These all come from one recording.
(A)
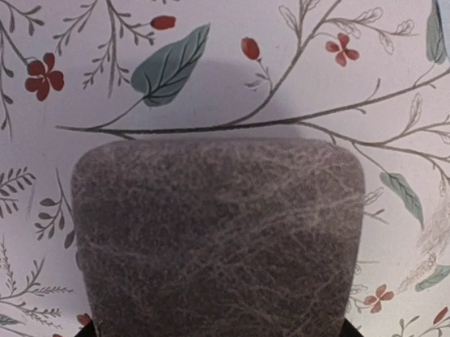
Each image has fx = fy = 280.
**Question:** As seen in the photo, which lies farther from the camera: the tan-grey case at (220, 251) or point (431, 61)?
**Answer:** Point (431, 61).

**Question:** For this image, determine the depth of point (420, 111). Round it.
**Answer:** Around 9 cm.

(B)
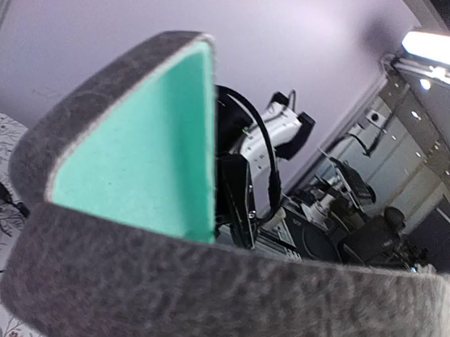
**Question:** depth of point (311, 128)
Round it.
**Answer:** 49 cm, roughly.

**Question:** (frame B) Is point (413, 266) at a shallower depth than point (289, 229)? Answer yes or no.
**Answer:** no

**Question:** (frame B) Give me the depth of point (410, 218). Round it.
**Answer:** I'd say 329 cm.

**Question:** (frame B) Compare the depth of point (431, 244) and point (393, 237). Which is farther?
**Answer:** Farther: point (431, 244)

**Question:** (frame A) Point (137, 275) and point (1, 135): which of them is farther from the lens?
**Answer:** The more distant is point (1, 135).

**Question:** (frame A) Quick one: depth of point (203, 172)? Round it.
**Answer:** 5 cm from the camera.

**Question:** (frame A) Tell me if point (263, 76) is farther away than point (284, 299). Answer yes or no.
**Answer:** yes

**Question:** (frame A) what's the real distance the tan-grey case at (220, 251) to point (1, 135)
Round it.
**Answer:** It comes to 10 cm.

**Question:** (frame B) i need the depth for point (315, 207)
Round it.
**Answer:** Around 144 cm.

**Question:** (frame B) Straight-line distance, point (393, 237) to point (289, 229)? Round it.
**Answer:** Looks like 142 cm.

